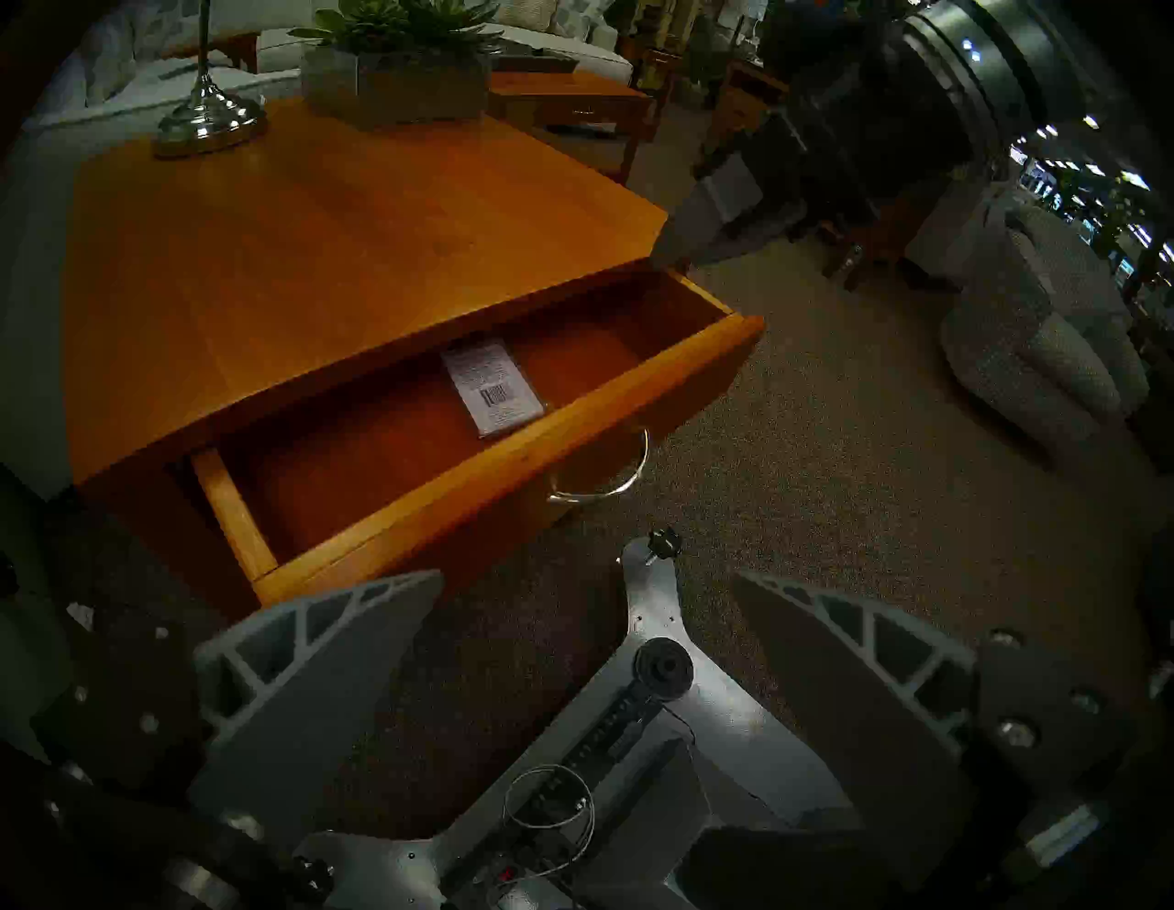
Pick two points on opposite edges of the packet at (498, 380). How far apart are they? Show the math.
True size ≈ 5.8 cm
Edge pixels: (462, 400), (519, 369)
Apparent size = sqrt((519 - 462)^2 + (400 - 369)^2) = 65 px
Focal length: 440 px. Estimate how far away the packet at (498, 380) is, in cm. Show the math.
Depth = focal length * true size / apparent size = 440 * 5.8 / 65 = 39.3 cm
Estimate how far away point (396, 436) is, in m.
0.34
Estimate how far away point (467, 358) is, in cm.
39.3
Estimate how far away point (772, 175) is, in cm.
18.2
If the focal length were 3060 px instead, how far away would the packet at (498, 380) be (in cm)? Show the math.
Depth = focal length * true size / apparent size = 3060 * 5.8 / 65 = 273.0 cm
